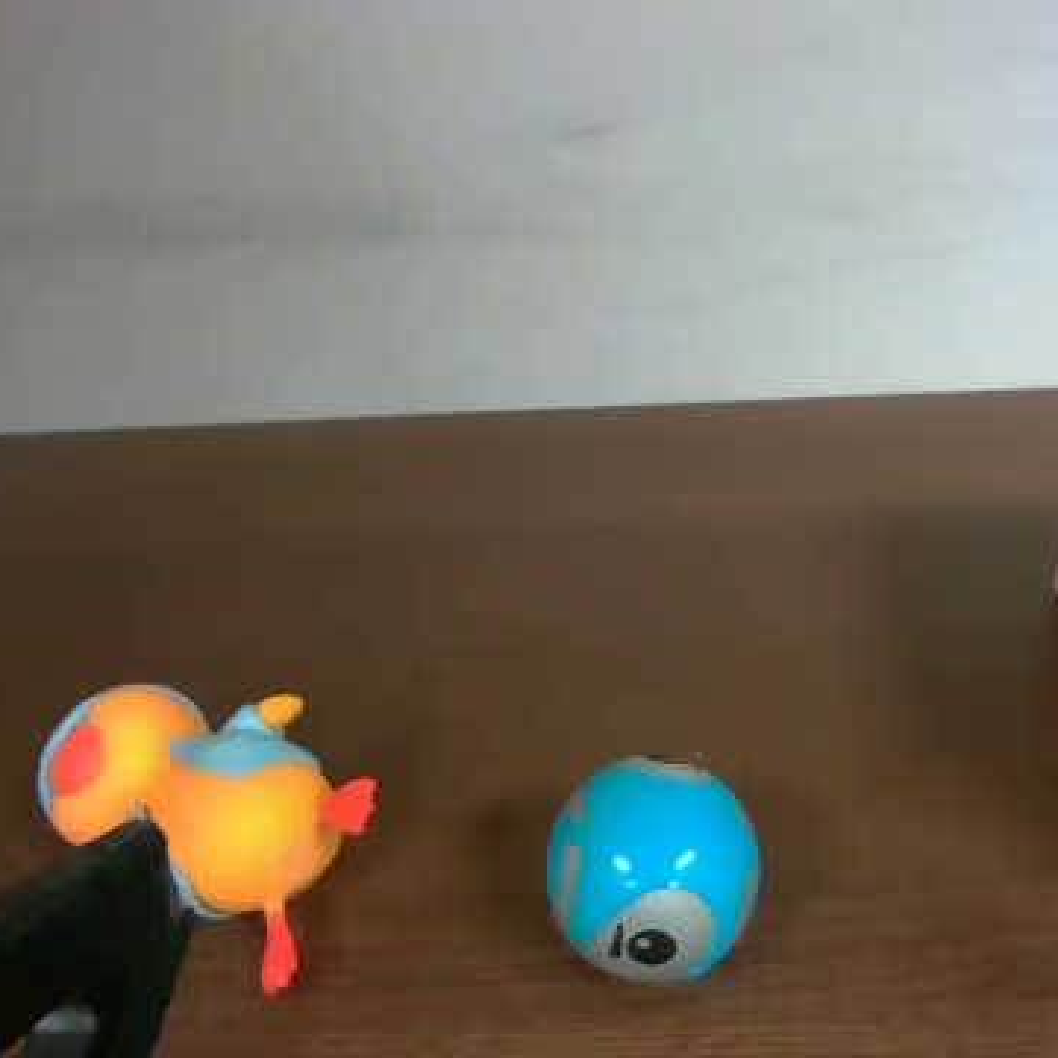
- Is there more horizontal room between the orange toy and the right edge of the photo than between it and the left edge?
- yes
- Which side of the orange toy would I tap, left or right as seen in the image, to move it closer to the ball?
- left
